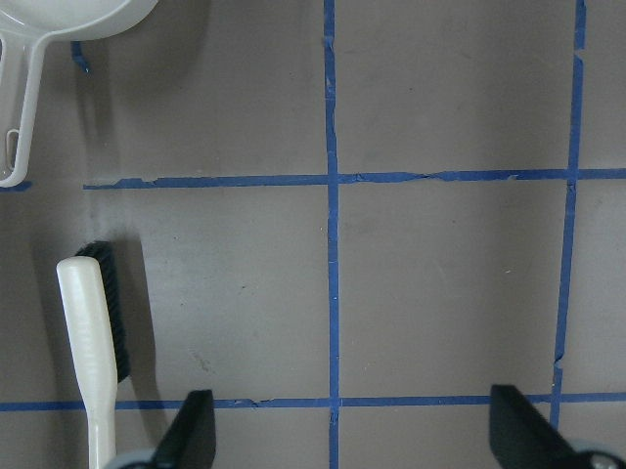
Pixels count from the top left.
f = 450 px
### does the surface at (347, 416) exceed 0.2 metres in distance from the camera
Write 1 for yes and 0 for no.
1

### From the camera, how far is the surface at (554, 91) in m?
0.439 metres

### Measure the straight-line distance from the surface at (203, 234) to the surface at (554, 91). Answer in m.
0.371 metres

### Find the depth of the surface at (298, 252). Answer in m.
0.465 metres

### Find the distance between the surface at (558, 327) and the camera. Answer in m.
0.478 metres

